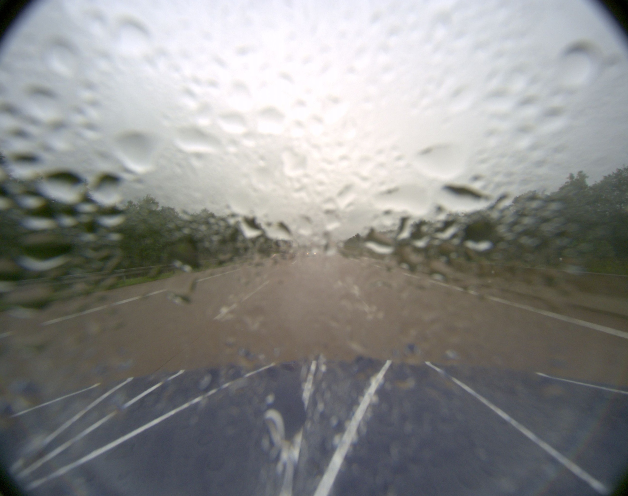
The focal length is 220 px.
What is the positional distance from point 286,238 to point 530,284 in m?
30.8

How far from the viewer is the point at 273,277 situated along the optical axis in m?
12.8

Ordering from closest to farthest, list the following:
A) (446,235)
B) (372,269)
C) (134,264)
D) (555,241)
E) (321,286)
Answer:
(321,286) < (372,269) < (134,264) < (555,241) < (446,235)

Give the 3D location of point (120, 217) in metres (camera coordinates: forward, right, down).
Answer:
(32.37, -28.61, -4.90)

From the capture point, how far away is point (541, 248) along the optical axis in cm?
5155

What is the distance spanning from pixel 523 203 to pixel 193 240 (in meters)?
77.0

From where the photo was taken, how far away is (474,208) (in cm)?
7185

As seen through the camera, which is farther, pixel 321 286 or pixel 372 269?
pixel 372 269

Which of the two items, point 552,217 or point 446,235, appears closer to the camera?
point 552,217

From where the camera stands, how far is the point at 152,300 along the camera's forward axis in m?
7.95

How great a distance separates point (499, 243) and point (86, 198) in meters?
87.4

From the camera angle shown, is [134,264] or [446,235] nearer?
[134,264]

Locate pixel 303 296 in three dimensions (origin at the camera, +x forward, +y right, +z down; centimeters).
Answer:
(750, -41, 157)

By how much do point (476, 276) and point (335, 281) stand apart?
222 inches

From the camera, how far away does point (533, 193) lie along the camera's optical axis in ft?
179

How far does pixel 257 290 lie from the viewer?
8.77 metres

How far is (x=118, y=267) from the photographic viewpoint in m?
28.3

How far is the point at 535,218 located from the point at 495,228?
10.0 metres

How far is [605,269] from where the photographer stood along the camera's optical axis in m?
5.06

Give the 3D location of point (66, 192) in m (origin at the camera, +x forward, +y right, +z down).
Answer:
(31.90, -36.00, -8.36)

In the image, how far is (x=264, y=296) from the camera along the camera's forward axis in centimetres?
779

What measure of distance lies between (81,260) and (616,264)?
39.9m

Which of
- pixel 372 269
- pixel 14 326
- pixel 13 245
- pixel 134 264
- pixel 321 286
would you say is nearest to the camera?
pixel 14 326
